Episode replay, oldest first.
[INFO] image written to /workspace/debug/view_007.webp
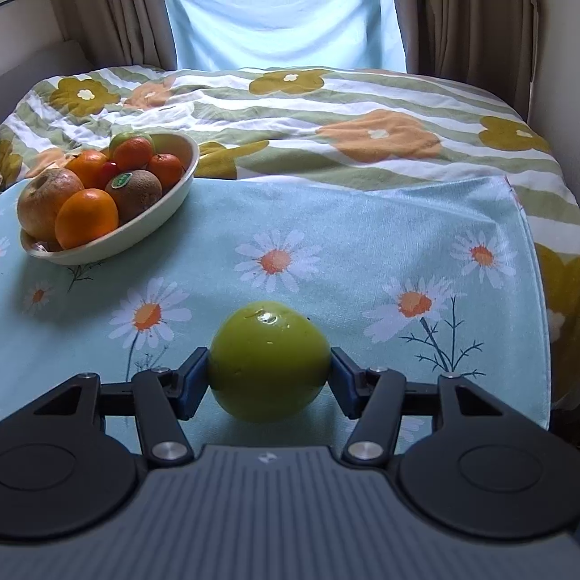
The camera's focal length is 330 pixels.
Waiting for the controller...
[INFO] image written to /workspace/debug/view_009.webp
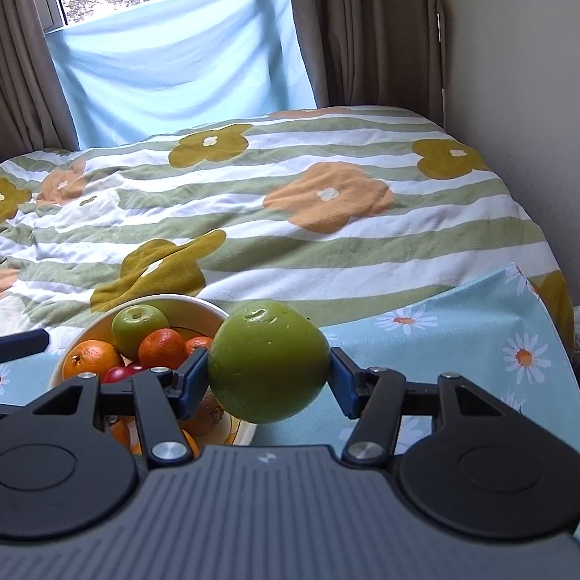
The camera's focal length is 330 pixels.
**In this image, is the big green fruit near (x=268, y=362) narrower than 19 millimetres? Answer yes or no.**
no

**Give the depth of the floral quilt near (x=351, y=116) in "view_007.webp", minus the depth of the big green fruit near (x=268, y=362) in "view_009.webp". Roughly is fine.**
648 millimetres

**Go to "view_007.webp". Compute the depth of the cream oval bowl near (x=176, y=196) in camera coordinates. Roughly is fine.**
258 millimetres

